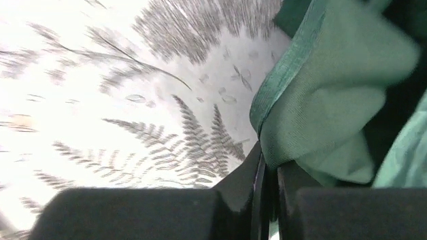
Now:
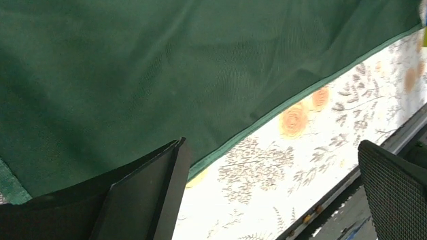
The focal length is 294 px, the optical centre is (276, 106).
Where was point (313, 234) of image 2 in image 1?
out of view
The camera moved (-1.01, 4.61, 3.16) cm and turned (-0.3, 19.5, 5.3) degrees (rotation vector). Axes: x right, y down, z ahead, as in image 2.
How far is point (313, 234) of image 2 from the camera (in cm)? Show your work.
Match in image 1: out of view, so can't triangulate
Depth: about 32.7 cm
